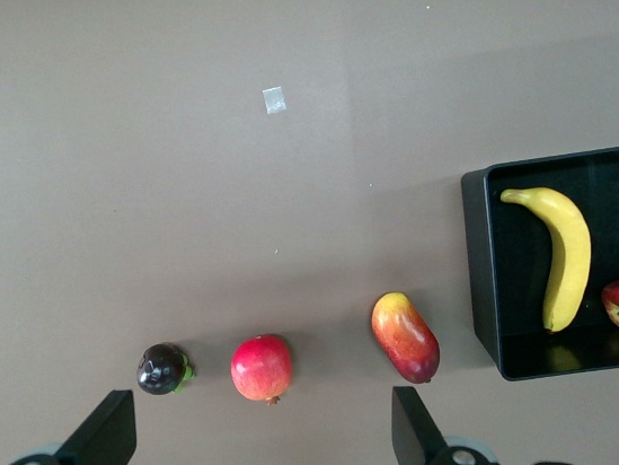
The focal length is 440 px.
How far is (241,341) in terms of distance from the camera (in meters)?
0.586

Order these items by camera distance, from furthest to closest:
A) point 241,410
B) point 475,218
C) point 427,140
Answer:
point 241,410
point 427,140
point 475,218

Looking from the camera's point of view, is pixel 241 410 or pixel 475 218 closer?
pixel 475 218

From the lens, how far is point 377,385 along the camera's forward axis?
595 mm

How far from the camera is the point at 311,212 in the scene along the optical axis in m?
0.562

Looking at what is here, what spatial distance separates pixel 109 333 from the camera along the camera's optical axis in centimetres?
58.4

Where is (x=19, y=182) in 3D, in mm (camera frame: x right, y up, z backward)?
(-380, 66, -555)

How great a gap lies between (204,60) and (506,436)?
2.103 feet

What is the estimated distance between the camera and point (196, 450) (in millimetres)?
608

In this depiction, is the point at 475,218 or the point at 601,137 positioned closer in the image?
the point at 475,218

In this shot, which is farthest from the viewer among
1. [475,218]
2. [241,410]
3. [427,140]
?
[241,410]

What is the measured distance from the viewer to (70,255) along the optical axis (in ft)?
1.866

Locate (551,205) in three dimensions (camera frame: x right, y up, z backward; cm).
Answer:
(28.8, 3.2, -52.8)

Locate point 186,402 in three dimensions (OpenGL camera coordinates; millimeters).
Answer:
(-171, -236, -598)

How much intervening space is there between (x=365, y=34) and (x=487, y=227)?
0.891 feet

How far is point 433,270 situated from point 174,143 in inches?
14.61

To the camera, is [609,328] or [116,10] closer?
[116,10]

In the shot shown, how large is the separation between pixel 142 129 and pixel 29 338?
1.080ft

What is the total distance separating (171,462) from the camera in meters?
0.611

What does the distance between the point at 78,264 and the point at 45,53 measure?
0.891 ft

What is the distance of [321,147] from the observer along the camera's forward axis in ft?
1.806

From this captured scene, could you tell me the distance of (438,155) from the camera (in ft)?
1.817

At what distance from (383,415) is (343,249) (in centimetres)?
23.9
